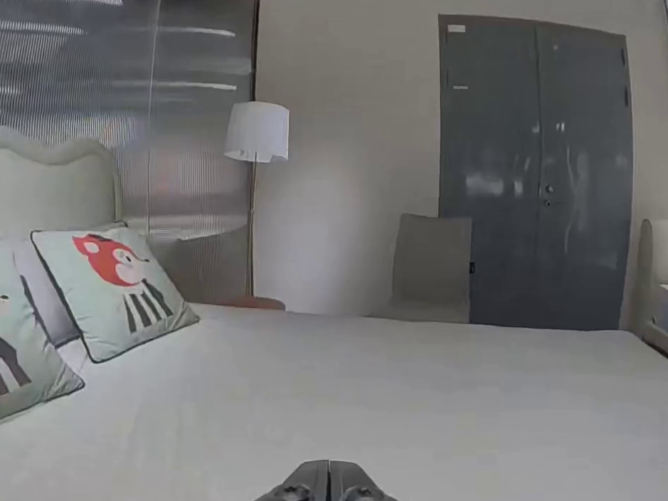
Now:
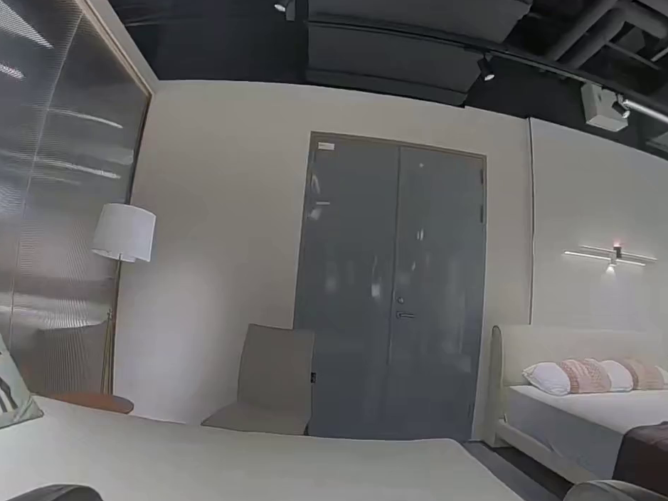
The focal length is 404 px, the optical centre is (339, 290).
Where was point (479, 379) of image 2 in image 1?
[627, 276]
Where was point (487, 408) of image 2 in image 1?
[635, 308]
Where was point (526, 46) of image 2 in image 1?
out of view
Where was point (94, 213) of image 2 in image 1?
[223, 115]
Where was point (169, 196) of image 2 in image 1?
[297, 94]
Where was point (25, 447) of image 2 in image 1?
[187, 354]
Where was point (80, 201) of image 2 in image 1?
[203, 115]
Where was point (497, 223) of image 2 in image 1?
[643, 109]
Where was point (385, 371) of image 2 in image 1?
[533, 263]
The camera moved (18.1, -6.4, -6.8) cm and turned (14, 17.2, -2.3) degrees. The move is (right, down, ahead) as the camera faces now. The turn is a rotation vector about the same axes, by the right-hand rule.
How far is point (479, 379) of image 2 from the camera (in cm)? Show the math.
Match in image 1: (627, 276)
Lens distortion: too large to triangulate
Depth ≈ 301.5 cm
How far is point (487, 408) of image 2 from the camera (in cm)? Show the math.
Match in image 1: (635, 308)
Lens distortion: too large to triangulate
Depth ≈ 293.5 cm
